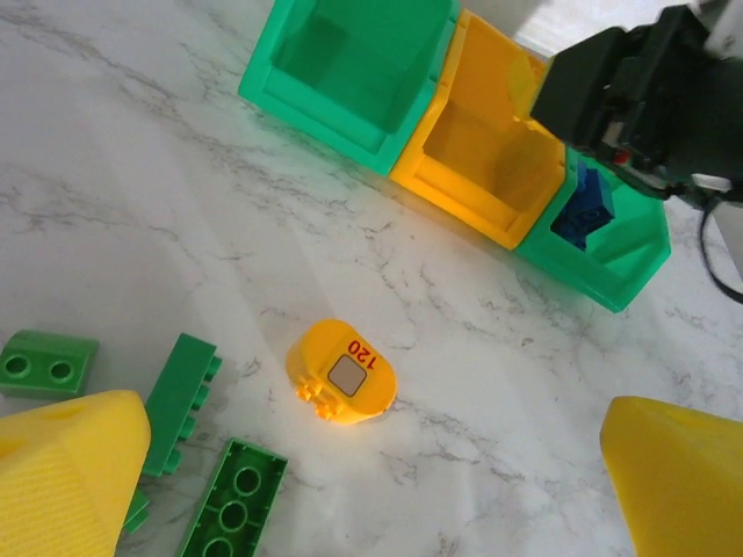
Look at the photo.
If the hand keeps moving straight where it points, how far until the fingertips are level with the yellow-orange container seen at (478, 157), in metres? About 0.375m along the axis.
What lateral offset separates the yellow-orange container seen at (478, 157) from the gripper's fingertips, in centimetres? For the yellow-orange container seen at (478, 157): 9.8cm right.
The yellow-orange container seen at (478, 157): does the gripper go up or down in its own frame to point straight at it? The gripper should go down.
